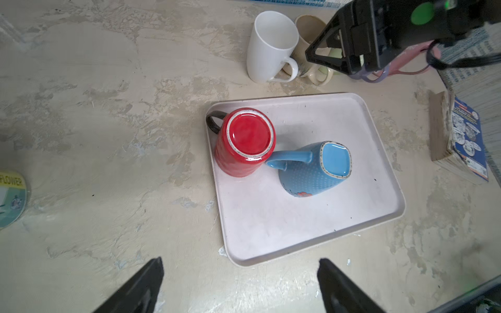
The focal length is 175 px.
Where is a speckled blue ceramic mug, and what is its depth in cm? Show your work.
Position in the image: (315, 168)
Opposite edges: (279, 176), (351, 161)
Span in the image = √((351 − 279)² + (176 − 161)²) = 74 px
Actual span ≈ 11.3 cm
Distance from the camera = focal length × actual span ÷ span in the image = 175 × 11.3 ÷ 74 = 26.7 cm
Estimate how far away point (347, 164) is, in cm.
24.4
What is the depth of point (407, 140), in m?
0.411
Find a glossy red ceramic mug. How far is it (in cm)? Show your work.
Position in the image: (245, 142)
Opposite edges: (217, 137), (274, 148)
Span in the image = √((274 − 217)² + (148 − 137)²) = 58 px
Actual span ≈ 7.9 cm
Distance from the camera = focal length × actual span ÷ span in the image = 175 × 7.9 ÷ 58 = 23.8 cm
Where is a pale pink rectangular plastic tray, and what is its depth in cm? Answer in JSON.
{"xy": [285, 230], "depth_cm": 30.0}
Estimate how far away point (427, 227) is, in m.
0.365
